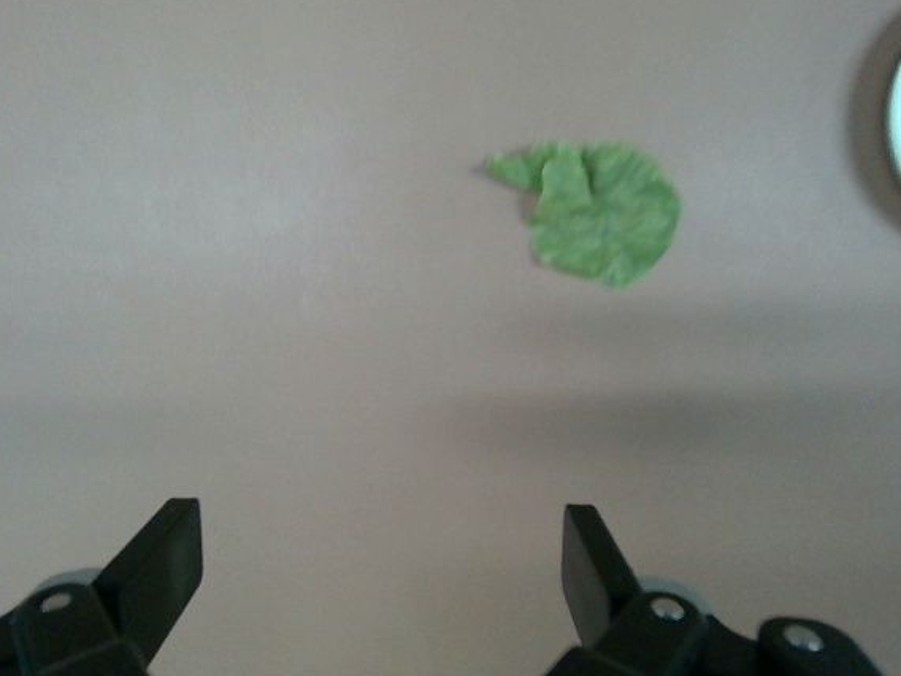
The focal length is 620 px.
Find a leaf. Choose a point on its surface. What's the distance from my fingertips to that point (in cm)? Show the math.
Where the fingertips would meet: at (383, 534), depth ≈ 16.4 cm
Leaf: at (605, 216), depth ≈ 45.6 cm
Forward = object depth - fingertip depth = 45.6 - 16.4 = 29.2 cm
Right of the fingertips ≈ 14.6 cm
Down from the fingertips ≈ -12.6 cm
Total distance = sqrt(forward^2 + right^2 + down^2) = sqrt(29.2^2 + 14.6^2 + (-12.6)^2) = 35.0 cm
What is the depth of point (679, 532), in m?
0.480
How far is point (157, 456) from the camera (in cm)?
48.5
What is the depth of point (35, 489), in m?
0.489
